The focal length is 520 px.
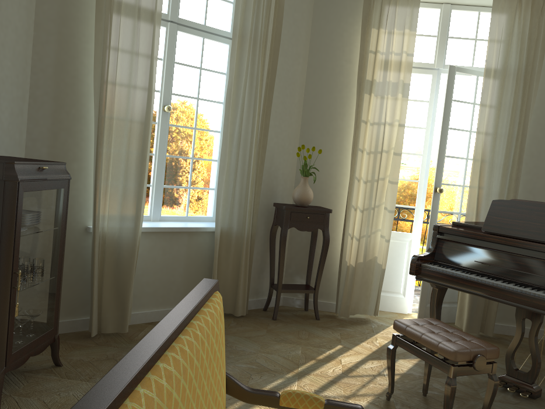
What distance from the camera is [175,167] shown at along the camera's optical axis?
494 cm

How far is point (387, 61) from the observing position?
516 centimetres

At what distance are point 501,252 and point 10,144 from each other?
3.60 metres

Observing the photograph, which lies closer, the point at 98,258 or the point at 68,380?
the point at 68,380

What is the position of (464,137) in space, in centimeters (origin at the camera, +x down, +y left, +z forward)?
(-70, -201, 545)

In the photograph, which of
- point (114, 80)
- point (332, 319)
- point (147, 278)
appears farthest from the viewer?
point (332, 319)

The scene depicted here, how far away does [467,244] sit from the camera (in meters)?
4.02

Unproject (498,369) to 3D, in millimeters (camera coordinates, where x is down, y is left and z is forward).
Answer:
(1377, -1881, 4353)

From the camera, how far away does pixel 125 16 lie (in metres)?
3.97

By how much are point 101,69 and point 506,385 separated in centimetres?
388

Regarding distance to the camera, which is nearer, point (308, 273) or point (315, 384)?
point (315, 384)

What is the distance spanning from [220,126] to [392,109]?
174cm

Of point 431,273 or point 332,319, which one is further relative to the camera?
point 332,319

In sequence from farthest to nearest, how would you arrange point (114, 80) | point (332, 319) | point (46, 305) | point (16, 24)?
1. point (332, 319)
2. point (114, 80)
3. point (16, 24)
4. point (46, 305)

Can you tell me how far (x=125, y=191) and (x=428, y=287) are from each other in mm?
3284

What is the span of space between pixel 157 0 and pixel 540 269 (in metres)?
3.49

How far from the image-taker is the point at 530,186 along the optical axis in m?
5.28

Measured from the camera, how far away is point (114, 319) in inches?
164

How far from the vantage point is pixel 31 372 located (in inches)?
133

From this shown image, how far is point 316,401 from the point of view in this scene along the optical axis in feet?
6.00

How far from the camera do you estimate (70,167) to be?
400 cm

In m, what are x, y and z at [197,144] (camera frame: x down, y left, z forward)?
(-0.58, 0.74, 5.06)

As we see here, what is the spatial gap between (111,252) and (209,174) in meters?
1.42
